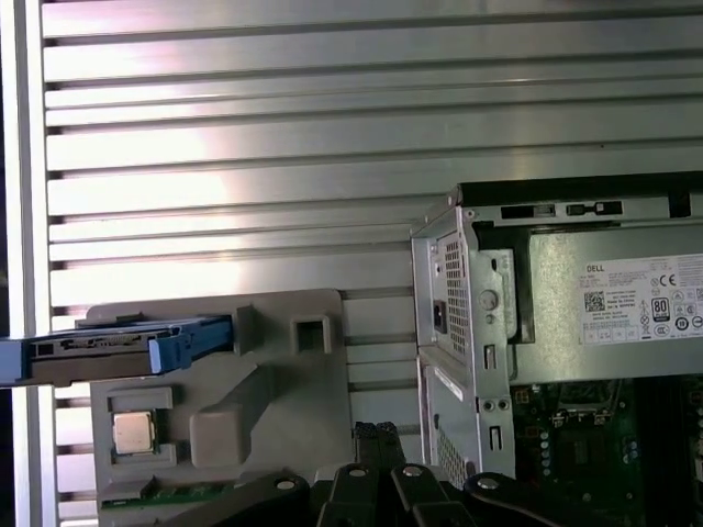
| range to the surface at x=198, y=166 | 37.8 cm |
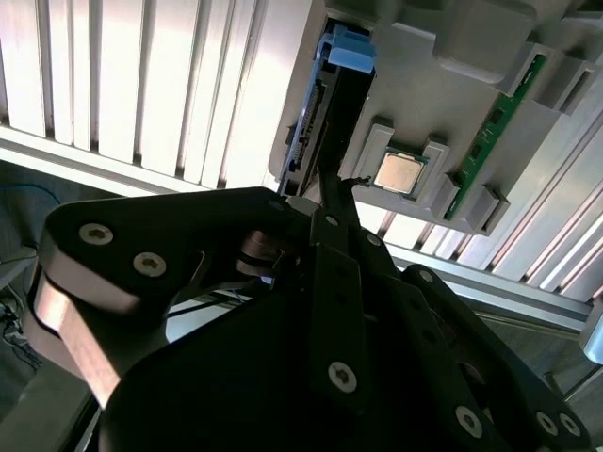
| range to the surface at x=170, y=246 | 8.3 cm |
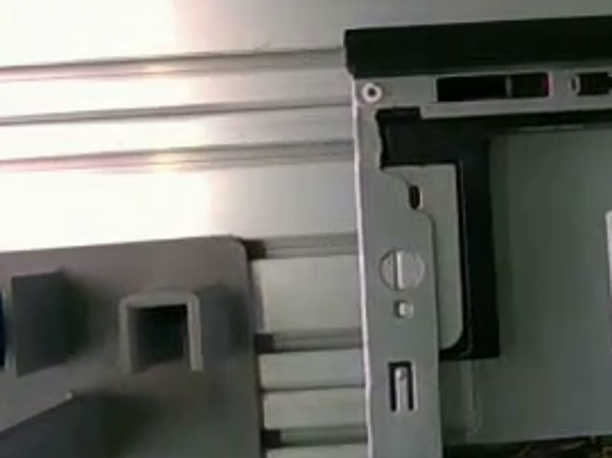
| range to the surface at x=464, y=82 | 20.7 cm |
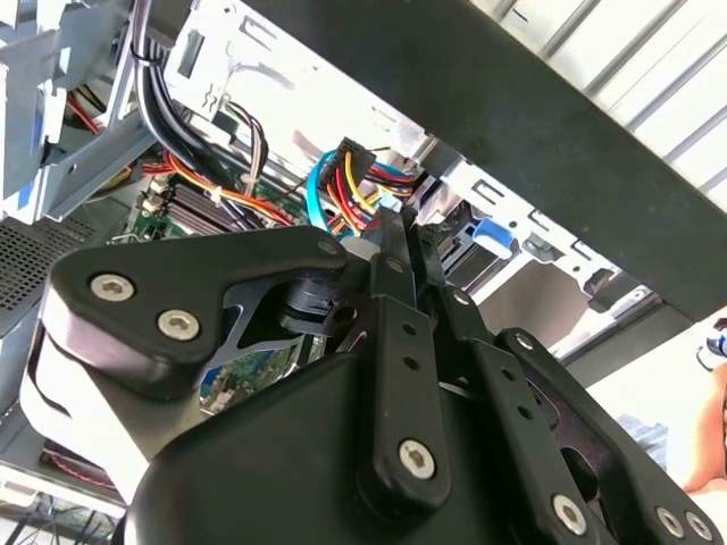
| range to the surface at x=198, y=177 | 24.7 cm |
